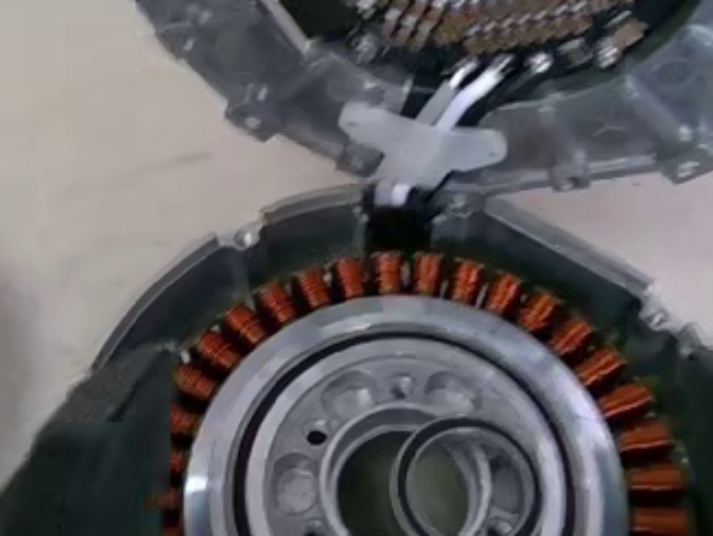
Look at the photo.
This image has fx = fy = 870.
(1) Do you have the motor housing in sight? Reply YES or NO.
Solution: YES
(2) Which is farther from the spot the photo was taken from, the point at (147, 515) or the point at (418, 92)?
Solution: The point at (418, 92)
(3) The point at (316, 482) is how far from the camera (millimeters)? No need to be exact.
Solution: About 116 mm
